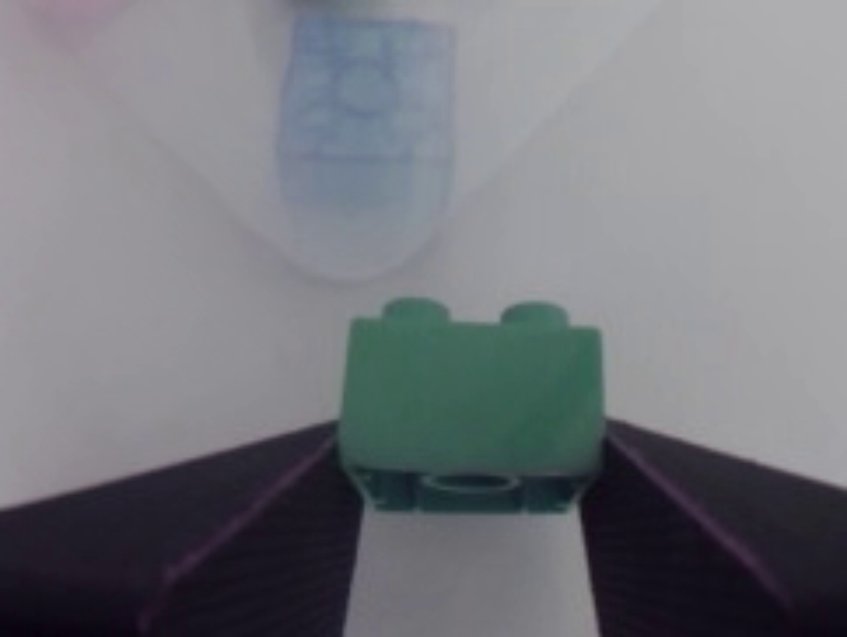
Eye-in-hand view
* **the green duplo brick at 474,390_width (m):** 0.031
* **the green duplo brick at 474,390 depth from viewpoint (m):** 0.094
